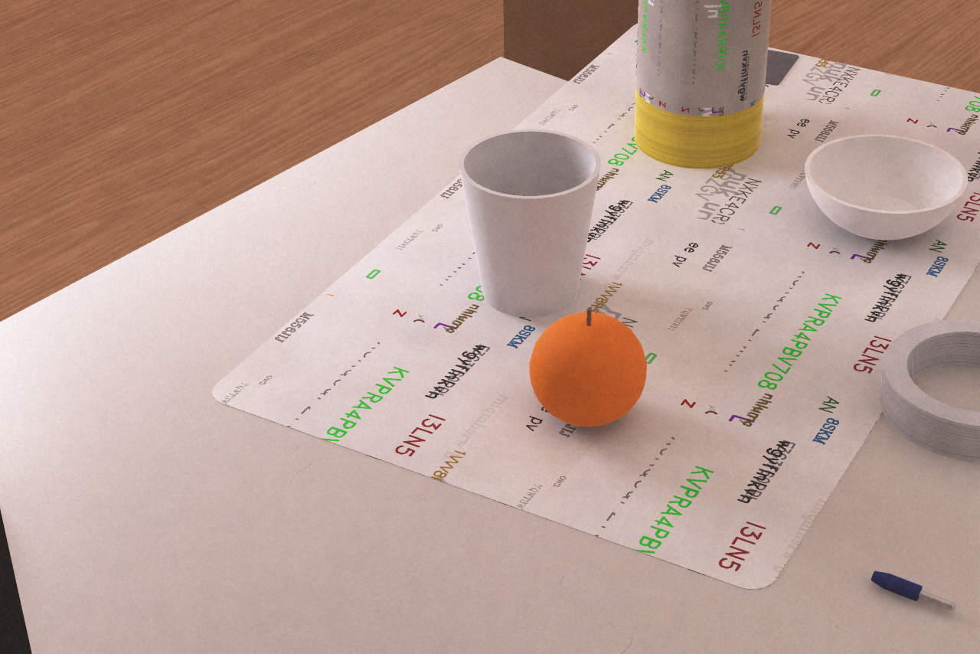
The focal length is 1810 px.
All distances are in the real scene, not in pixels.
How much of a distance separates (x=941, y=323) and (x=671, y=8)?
28.5cm

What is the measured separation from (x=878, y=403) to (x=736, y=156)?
0.914ft

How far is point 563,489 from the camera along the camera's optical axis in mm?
948

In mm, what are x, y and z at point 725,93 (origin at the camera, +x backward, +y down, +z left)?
(-1197, -154, -156)

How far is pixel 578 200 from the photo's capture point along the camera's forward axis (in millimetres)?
1035

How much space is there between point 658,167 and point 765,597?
426mm

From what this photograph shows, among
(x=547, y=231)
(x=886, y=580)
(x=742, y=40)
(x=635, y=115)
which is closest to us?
(x=886, y=580)

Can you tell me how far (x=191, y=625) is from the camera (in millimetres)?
869

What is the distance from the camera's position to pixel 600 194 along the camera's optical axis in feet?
3.94

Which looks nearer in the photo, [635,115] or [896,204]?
[896,204]

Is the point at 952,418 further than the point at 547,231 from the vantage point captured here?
No

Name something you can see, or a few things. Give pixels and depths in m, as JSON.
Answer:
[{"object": "plug", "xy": [908, 589], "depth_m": 0.872}]

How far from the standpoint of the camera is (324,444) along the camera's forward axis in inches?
38.74

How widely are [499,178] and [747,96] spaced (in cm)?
21.1

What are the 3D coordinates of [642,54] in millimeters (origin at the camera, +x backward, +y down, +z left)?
(-1211, -182, -102)

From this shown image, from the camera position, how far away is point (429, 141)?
1.27 metres

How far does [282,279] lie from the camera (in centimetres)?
112.1

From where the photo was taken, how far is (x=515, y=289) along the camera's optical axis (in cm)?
106.9
